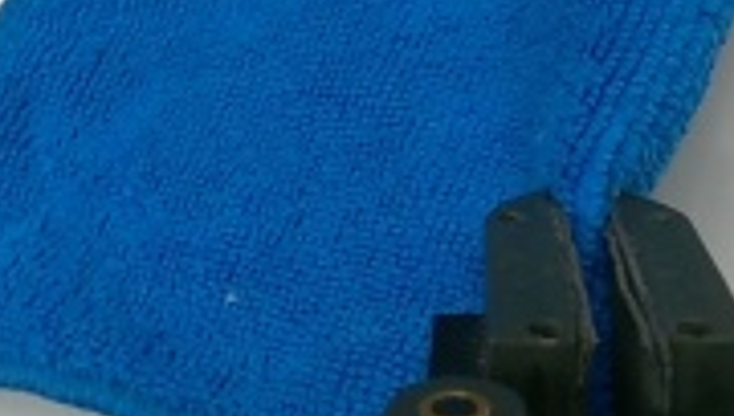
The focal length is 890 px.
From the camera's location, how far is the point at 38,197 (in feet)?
0.560

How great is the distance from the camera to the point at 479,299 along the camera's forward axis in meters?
0.121

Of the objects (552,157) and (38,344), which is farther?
(38,344)

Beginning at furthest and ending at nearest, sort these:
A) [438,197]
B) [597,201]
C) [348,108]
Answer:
[348,108] → [438,197] → [597,201]

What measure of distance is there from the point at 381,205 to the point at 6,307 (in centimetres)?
6.6

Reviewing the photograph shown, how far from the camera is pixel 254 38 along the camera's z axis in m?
0.172

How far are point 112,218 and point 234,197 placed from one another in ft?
0.075

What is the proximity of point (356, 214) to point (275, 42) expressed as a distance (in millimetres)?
45

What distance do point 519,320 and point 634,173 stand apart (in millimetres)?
43

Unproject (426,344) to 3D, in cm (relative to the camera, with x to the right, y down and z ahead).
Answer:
(0.8, 1.9, 12.0)

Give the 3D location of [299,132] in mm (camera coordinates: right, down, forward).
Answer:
(-11, -13, 157)

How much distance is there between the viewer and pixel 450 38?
0.155 m

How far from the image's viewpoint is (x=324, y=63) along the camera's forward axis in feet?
0.539

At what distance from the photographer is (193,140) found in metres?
0.166

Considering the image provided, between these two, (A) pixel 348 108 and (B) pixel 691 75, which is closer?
(B) pixel 691 75

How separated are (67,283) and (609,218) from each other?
9.4 cm

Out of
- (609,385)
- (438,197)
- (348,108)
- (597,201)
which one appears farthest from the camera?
(348,108)

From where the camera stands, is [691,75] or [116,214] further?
[116,214]

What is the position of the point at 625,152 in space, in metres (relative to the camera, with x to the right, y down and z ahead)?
(0.034, -0.007, 0.113)

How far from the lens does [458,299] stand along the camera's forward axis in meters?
0.122

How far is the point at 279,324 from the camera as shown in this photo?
0.134m

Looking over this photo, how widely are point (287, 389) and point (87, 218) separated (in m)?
0.058

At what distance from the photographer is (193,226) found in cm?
15.3
